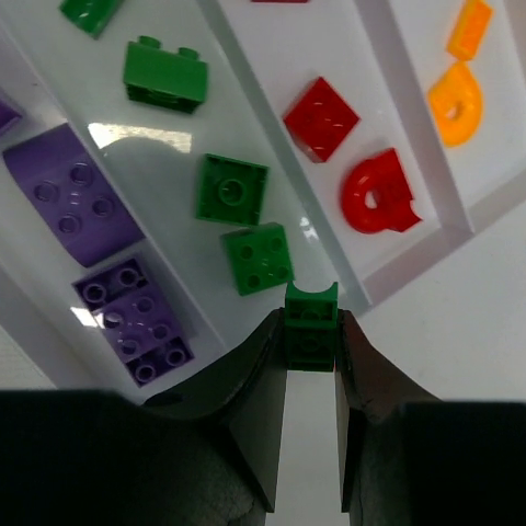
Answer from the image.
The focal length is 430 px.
| the small green brick at <309, 309> distance from fingertips (centimetres) | 1.9 |
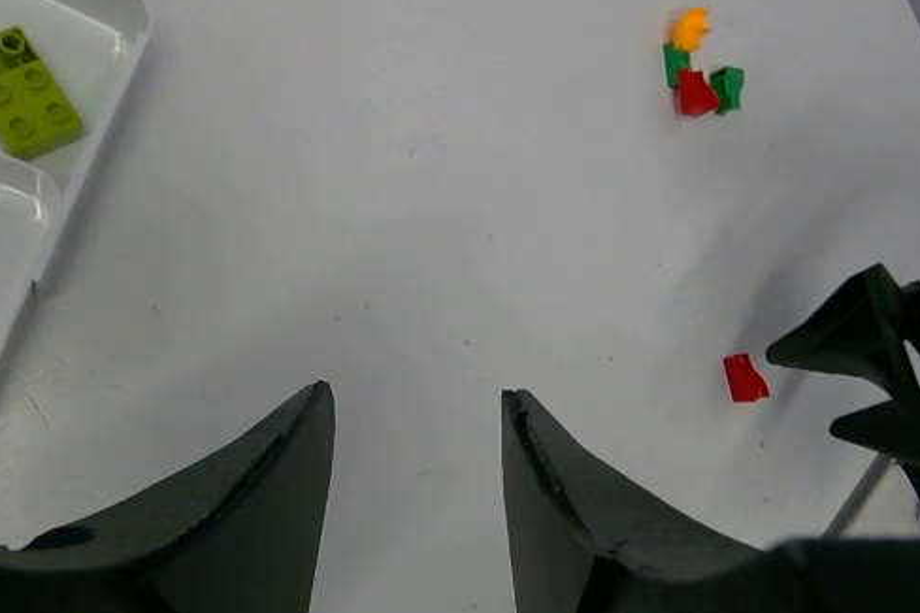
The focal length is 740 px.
| the red lego brick at <745, 383> distance from fingertips (centimetres) | 40.8 |
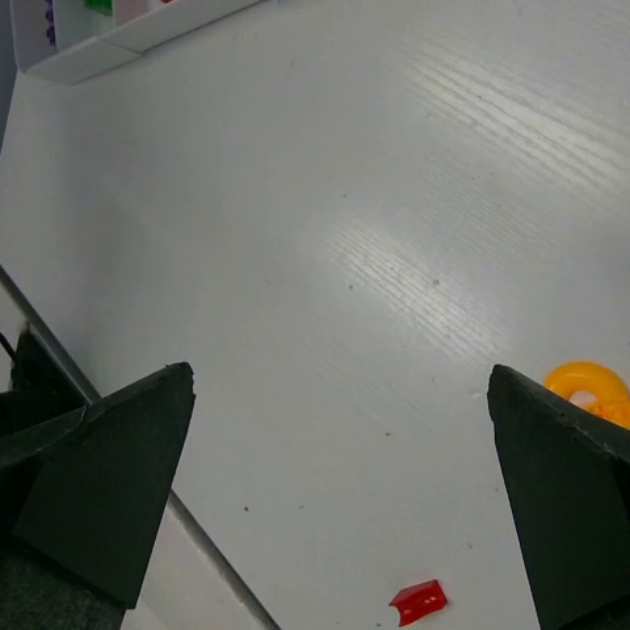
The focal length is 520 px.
| the small red plastic brick at <418, 600> distance from fingertips (centimetres) | 25.9 |
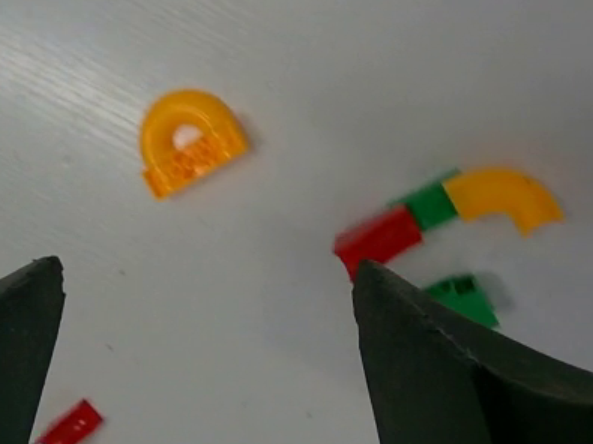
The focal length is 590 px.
| the small red plastic brick at <389, 233> distance from fingertips (centimetres) | 11.0 |
